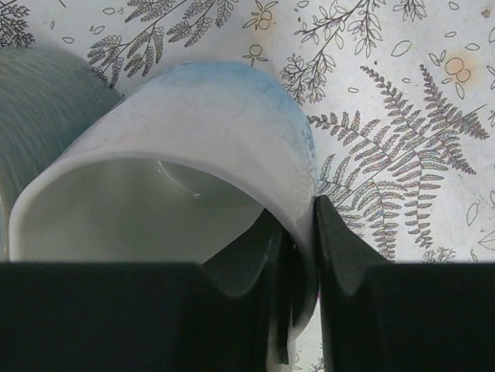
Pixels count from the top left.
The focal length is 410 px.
Which way would a fan aimed from the white mug at [196, 156] at the ribbed grey mug at [2, 103] push the air, right or left as seen by the camera? Return JSON.
Answer:
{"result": "left"}
If the robot grabbed the white mug at [196, 156] when it meant to grab the ribbed grey mug at [2, 103], did it err to the left or right? Return JSON.
Answer:
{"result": "right"}
